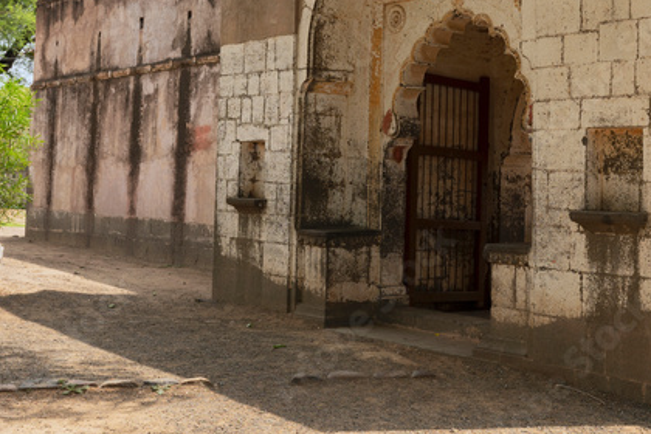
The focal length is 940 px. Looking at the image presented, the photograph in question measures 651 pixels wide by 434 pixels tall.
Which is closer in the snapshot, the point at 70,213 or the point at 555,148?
the point at 555,148

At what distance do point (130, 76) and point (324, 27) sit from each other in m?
6.85

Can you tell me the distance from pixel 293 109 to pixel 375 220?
1.35 meters

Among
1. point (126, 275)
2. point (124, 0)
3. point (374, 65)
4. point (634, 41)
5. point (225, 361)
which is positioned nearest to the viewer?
point (634, 41)

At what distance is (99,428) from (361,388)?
71.3 inches

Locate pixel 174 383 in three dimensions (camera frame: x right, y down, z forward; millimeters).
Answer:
(-970, 1075, 6518)

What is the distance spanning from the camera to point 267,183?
9.46m

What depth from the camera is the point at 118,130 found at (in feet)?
50.8

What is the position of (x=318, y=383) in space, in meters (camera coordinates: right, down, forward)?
(-0.03, 1.13, 6.67)

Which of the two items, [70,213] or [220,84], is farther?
[70,213]

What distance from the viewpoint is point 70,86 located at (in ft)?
55.7

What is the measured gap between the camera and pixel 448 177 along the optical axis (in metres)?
9.99

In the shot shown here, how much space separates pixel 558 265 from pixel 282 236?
11.5 feet

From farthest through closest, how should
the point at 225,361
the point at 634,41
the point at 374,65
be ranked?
the point at 374,65 → the point at 225,361 → the point at 634,41

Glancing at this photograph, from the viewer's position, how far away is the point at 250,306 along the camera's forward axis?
9764mm

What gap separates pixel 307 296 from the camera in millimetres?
9099

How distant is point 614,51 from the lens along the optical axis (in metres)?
6.04

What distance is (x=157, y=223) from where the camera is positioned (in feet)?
47.4

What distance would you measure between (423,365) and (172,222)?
738 cm

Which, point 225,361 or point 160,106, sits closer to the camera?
point 225,361

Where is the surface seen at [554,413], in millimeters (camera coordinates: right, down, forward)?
(1423, 1209, 5869)

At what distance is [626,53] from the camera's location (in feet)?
19.6

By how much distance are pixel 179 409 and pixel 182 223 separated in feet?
26.5
